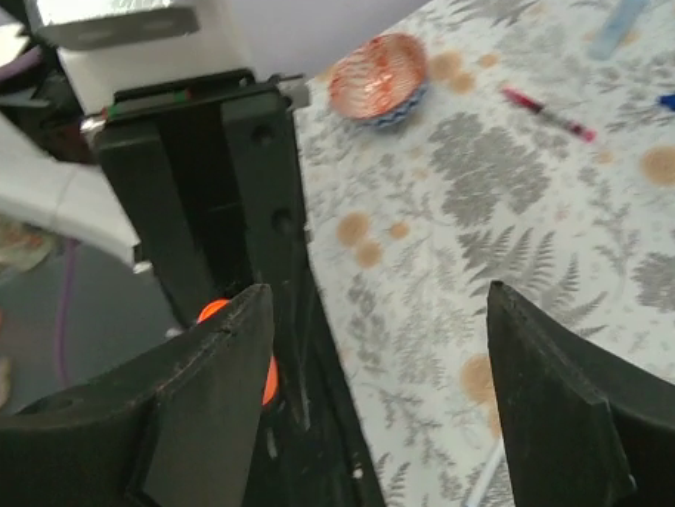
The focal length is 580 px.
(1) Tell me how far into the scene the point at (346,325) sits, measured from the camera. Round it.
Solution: About 22 inches.
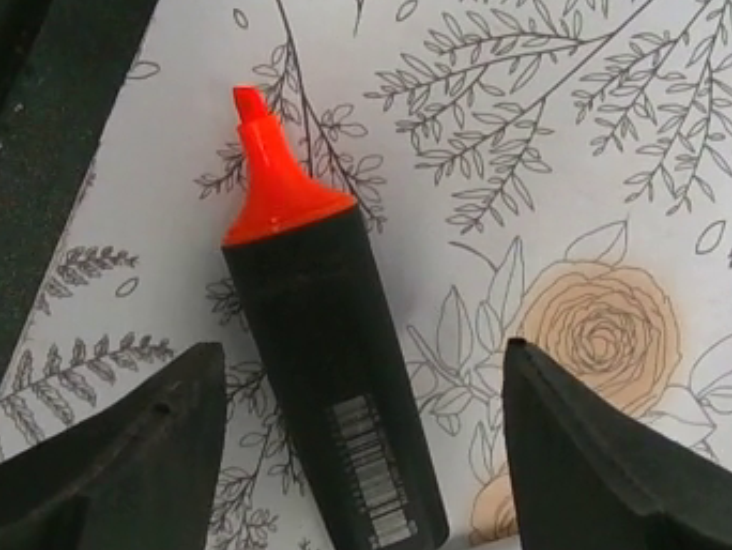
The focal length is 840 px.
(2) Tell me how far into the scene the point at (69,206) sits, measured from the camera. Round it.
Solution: About 7 inches.
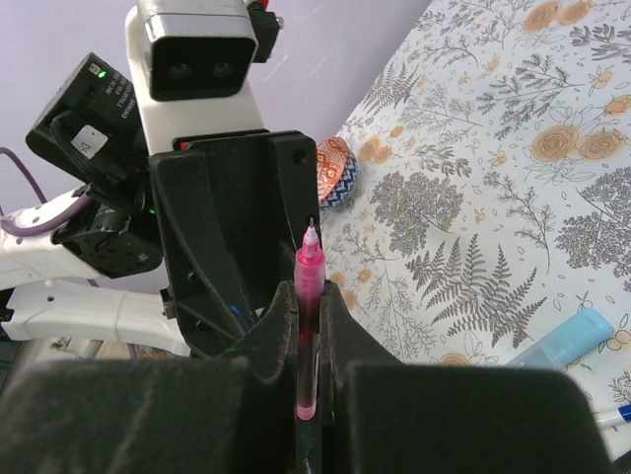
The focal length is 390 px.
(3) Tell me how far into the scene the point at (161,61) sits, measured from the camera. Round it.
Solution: About 6 inches.
